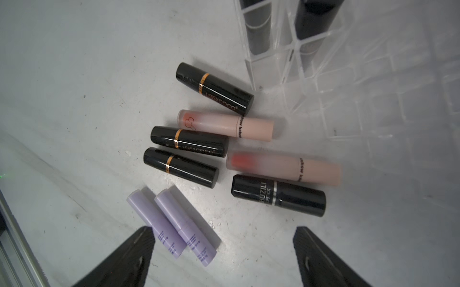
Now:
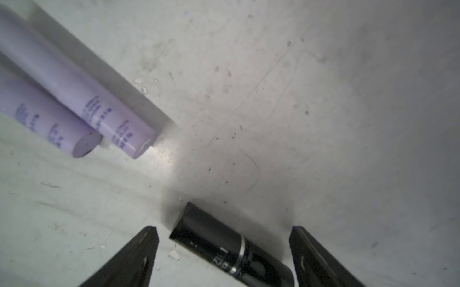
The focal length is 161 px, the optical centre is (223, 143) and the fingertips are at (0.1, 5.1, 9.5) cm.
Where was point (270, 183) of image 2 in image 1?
out of view
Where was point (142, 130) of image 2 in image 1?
[211, 252]
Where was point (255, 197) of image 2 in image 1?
out of view
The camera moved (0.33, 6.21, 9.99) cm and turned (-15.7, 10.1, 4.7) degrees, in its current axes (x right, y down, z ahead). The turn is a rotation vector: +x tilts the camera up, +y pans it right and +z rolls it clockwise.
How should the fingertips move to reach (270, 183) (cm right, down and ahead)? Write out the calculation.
In image 1: out of view, so can't triangulate
Depth by eye ≈ 9.2 cm
Right of the camera ≈ 2.7 cm
Down from the camera ≈ 2.1 cm
Offset = (right, down, depth) − fingertips = (2.7, 2.1, 9.2) − (0.1, 5.1, 9.5) = (2.6, -3.0, -0.3) cm
Is that point where the fingertips would close? no
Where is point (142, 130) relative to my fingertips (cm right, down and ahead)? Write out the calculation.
In image 1: (211, 252)
Lens distortion: small, but non-square pixels can throw off triangulation
Depth by eye ≈ 7.6 cm
Right of the camera = (x − centre x) × depth / focal length = (142 − 223) × 7.6 / 161 = -3.8 cm
Down from the camera = (y − centre y) × depth / focal length = (130 − 143) × 7.6 / 161 = -0.6 cm
Offset = (right, down, depth) − fingertips = (-3.8, -0.6, 7.6) − (0.1, 5.1, 9.5) = (-3.9, -5.7, -1.9) cm
Is that point where the fingertips would close? no
